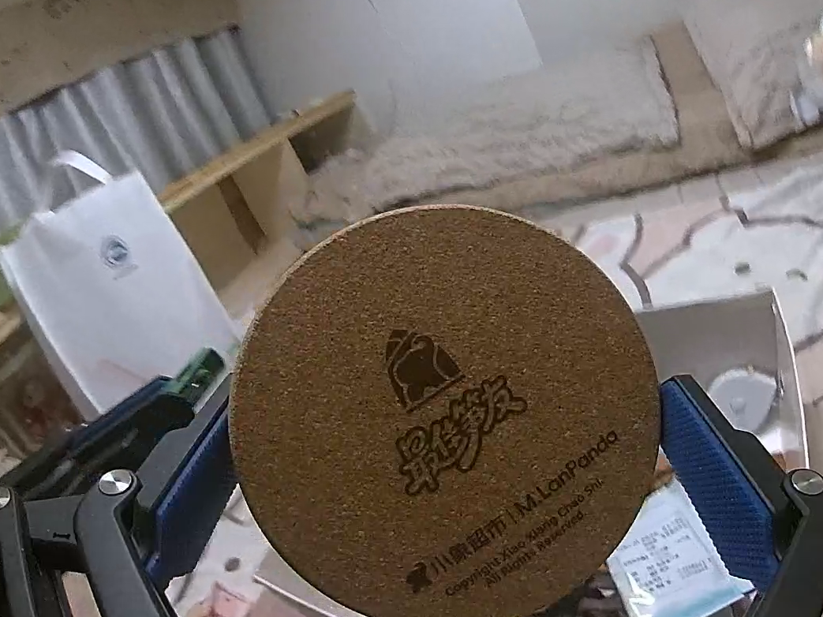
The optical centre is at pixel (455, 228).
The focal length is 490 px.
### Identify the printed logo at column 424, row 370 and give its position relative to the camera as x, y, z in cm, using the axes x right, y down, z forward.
(-0.8, 2.5, 9.4)

